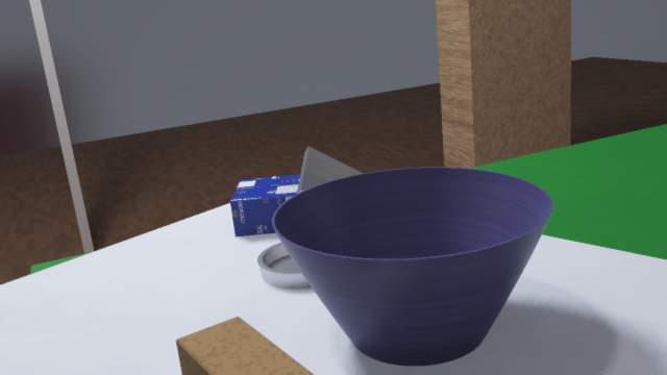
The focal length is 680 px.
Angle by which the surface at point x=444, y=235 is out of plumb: 26°
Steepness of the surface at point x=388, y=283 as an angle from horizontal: 66°
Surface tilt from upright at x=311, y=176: 57°
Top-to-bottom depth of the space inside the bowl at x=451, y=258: 76 mm
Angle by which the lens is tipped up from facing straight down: 73°
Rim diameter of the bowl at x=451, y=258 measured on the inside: 154 mm
